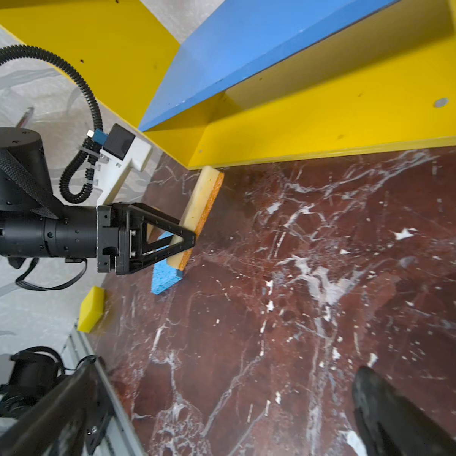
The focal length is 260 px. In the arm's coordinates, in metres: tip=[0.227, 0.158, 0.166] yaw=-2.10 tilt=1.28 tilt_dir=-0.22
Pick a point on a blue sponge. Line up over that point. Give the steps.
Blue sponge: at (165, 276)
Where the gripper would land: (378, 412)
Gap right in the picture: about -0.276 m
Gap up in the picture: about 0.209 m
Picture right, in the arm's axes = (cos(yaw), sin(yaw)) = (cos(-2.10), sin(-2.10)) = (-0.505, -0.863)
Picture up, in the arm's axes = (-sin(yaw), cos(yaw)) = (0.863, -0.505)
Move = gap right * picture right + gap up * picture up = -0.276 * (-0.505, -0.863) + 0.209 * (0.863, -0.505) = (0.320, 0.133) m
Target = tip + move = (0.227, 0.158) + (0.320, 0.133) = (0.547, 0.291) m
Distance to move = sqrt(0.320^2 + 0.133^2) = 0.347 m
Lined up before the move (within 0.02 m)? 0.347 >= 0.02, so no
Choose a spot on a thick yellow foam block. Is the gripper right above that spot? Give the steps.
Thick yellow foam block: at (208, 184)
Where the gripper would land: (378, 412)
Gap right in the picture: about -0.071 m
Gap up in the picture: about 0.201 m
Picture right, in the arm's axes = (cos(yaw), sin(yaw)) = (cos(-2.10), sin(-2.10)) = (-0.505, -0.863)
Picture up, in the arm's axes = (-sin(yaw), cos(yaw)) = (0.863, -0.505)
Move = gap right * picture right + gap up * picture up = -0.071 * (-0.505, -0.863) + 0.201 * (0.863, -0.505) = (0.209, -0.040) m
Target = tip + move = (0.227, 0.158) + (0.209, -0.040) = (0.436, 0.118) m
Distance to move = sqrt(0.209^2 + (-0.040)^2) = 0.213 m
Lined up (within 0.02 m)? 0.213 >= 0.02, so no
